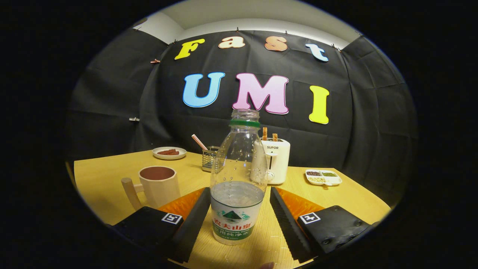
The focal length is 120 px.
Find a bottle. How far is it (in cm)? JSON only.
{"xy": [239, 179], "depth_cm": 11.3}
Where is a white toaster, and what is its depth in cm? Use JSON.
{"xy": [278, 161], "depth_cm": 36.8}
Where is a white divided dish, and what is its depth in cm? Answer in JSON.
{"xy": [323, 177], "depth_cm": 40.1}
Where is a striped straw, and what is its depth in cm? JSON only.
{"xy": [198, 142], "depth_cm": 45.7}
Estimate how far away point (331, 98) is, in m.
0.63
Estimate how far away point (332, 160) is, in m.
0.66
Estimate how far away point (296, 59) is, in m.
0.66
